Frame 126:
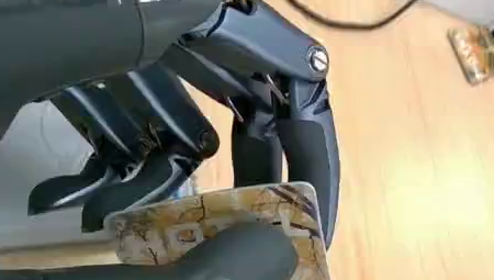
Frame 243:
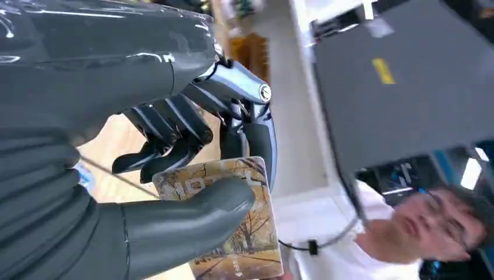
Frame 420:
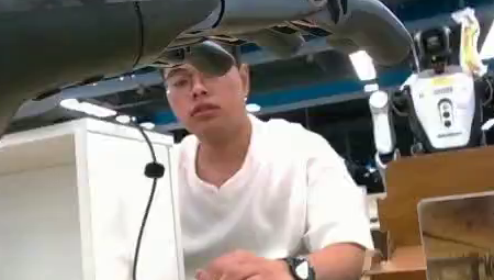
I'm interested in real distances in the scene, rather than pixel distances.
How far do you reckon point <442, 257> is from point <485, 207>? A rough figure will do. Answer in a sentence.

The vector from point <442, 257> to point <485, 207> has a length of 23 millimetres.

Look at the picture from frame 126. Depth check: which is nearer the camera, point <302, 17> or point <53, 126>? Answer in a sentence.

Of point <302, 17> and point <53, 126>, the one in front from the camera's view is point <53, 126>.

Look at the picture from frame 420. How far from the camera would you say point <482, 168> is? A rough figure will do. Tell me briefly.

The photo places point <482, 168> at a depth of 281 millimetres.

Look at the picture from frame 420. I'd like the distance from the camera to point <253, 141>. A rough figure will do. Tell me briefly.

Looking through the camera, point <253, 141> is about 986 millimetres away.

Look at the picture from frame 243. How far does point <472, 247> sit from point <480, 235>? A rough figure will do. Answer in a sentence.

The real-world distance between point <480, 235> and point <472, 247> is approximately 27 millimetres.

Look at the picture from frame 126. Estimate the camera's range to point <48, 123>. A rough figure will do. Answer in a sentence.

As far as I can tell, point <48, 123> is 224 millimetres from the camera.

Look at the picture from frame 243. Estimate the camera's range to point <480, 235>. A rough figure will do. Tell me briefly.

The range from the camera to point <480, 235> is 465 millimetres.

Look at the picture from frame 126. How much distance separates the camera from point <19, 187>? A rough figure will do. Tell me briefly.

The photo places point <19, 187> at a depth of 209 millimetres.

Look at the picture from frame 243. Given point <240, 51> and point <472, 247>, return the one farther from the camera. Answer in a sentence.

Of the two, point <240, 51> and point <472, 247>, the farther is point <240, 51>.

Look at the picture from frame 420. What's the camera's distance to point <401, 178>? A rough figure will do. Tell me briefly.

In camera coordinates, point <401, 178> has a depth of 300 millimetres.

